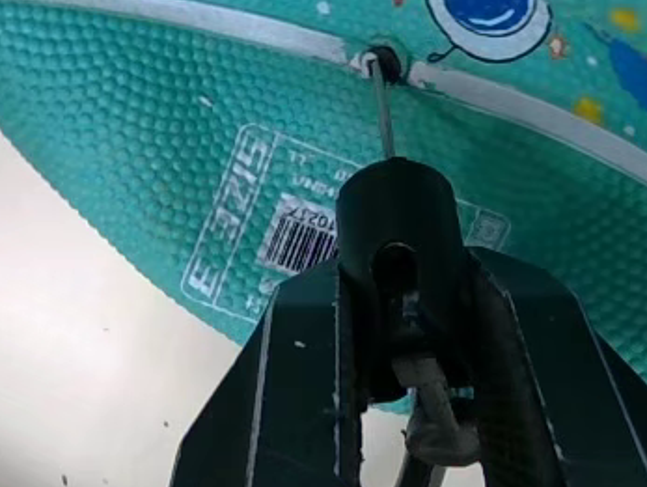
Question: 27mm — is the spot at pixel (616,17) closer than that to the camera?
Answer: No.

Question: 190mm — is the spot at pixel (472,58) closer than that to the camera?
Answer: Yes.

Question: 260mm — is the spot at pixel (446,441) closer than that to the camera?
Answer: Yes.

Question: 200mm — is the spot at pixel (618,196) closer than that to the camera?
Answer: Yes.

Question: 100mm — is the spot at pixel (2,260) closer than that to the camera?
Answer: No.

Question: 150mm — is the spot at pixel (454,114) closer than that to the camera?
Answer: Yes.

